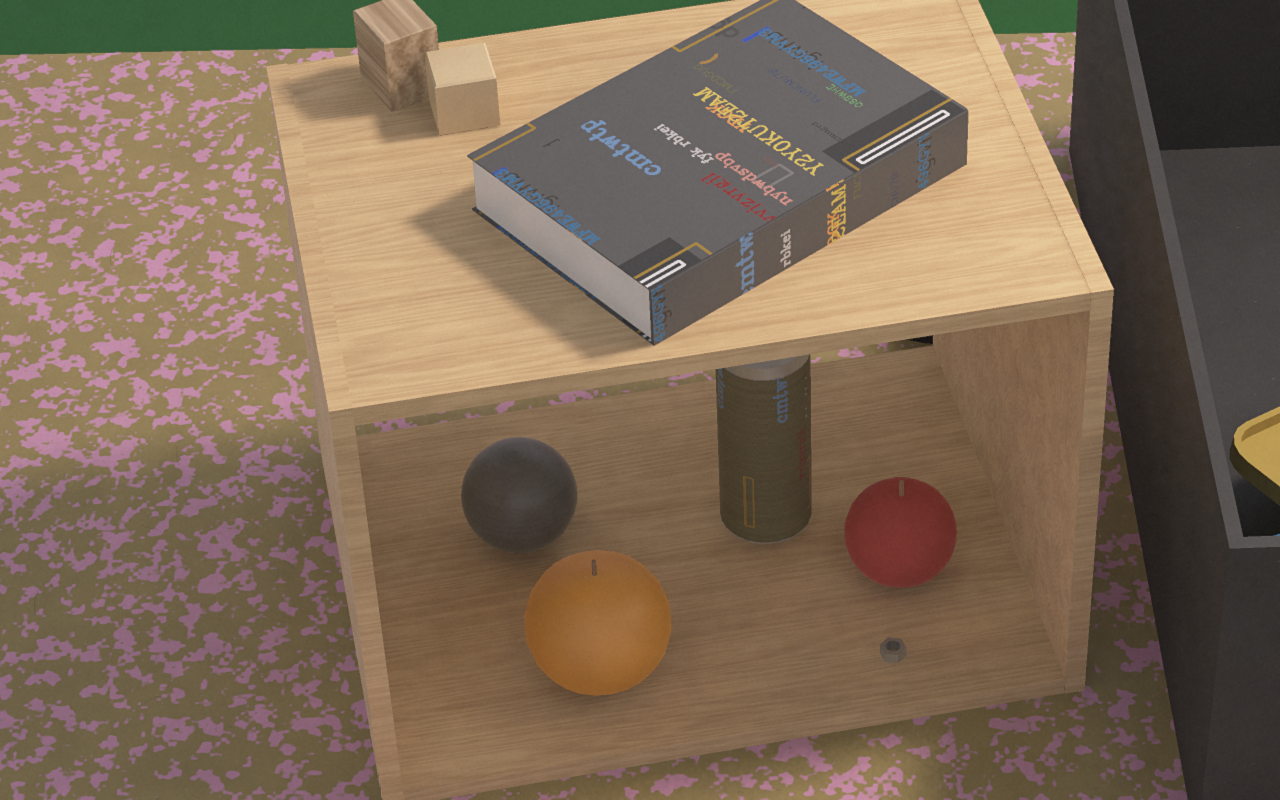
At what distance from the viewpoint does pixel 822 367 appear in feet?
6.612

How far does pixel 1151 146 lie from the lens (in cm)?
182.7

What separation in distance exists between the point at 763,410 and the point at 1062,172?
0.427 metres

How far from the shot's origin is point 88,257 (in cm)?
214.1

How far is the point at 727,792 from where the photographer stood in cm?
177.8

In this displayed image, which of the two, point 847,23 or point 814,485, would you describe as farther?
point 814,485

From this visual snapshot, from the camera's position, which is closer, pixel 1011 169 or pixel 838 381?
pixel 1011 169

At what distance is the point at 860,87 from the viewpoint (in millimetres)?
1705

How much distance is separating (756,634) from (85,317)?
1.700ft

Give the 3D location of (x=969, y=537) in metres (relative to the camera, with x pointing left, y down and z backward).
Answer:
(-0.189, 0.079, -1.900)

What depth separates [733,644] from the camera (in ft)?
6.051

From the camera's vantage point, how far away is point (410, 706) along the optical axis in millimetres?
1819

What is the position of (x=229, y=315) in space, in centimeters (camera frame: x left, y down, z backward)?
(26.0, -5.3, -209.2)

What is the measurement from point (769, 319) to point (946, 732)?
0.994 ft

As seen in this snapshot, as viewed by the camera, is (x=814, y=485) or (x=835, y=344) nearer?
(x=835, y=344)

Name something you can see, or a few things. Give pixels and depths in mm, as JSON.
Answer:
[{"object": "block", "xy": [462, 89], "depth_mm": 1729}, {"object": "book", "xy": [717, 164], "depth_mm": 1661}]

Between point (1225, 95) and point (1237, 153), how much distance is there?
45 mm

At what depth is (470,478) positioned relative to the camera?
1876mm
